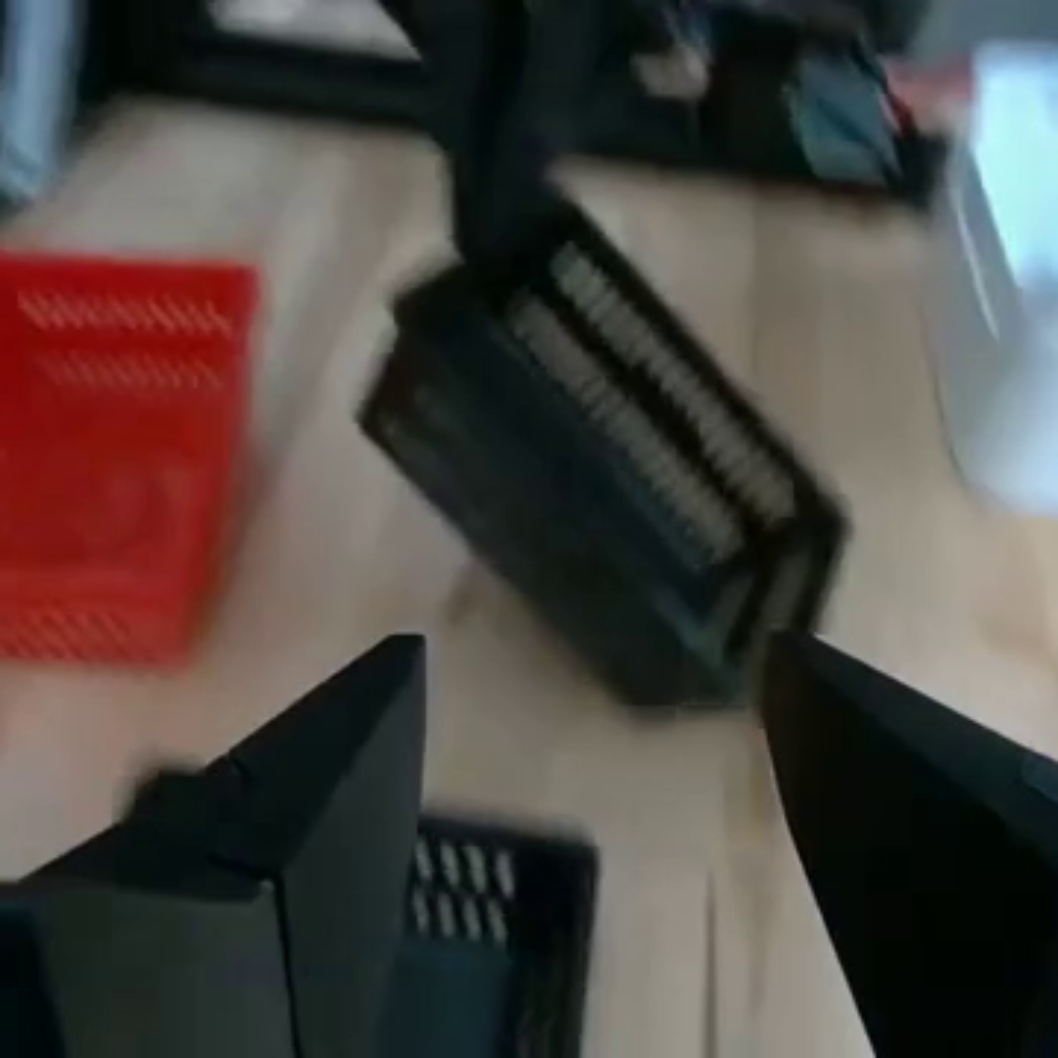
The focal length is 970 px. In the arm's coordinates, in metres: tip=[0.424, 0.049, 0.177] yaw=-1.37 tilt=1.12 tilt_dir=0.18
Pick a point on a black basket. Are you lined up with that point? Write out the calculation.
Black basket: at (556, 415)
Spot straight below the gripper: (551, 1026)
Error right in the picture ≈ -0.001 m
Error up in the picture ≈ 0.127 m
Picture right, in the arm's axes = (cos(yaw), sin(yaw)) = (cos(-1.37), sin(-1.37)) = (0.199, -0.980)
Picture up, in the arm's axes = (-sin(yaw), cos(yaw)) = (0.980, 0.199)
Move = error right × picture right + error up × picture up = -0.001 × (0.199, -0.980) + 0.127 × (0.980, 0.199) = (0.124, 0.026) m
Goal = tip + move = (0.424, 0.049) + (0.124, 0.026) = (0.548, 0.075) m
Distance to move = √(0.124² + 0.026²) = 0.127 m
Lined up (within 0.02 m)? 0.127 ≥ 0.02, so no
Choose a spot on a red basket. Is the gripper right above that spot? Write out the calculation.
Red basket: at (1, 530)
Spot straight below the gripper: (551, 1026)
Error right in the picture ≈ -0.187 m
Error up in the picture ≈ 0.167 m
Picture right, in the arm's axes = (cos(yaw), sin(yaw)) = (cos(-1.37), sin(-1.37)) = (0.199, -0.980)
Picture up, in the arm's axes = (-sin(yaw), cos(yaw)) = (0.980, 0.199)
Move = error right × picture right + error up × picture up = -0.187 × (0.199, -0.980) + 0.167 × (0.980, 0.199) = (0.126, 0.216) m
Goal = tip + move = (0.424, 0.049) + (0.126, 0.216) = (0.550, 0.265) m
Distance to move = √(0.126² + 0.216²) = 0.250 m
Lined up (within 0.02 m)? 0.250 ≥ 0.02, so no
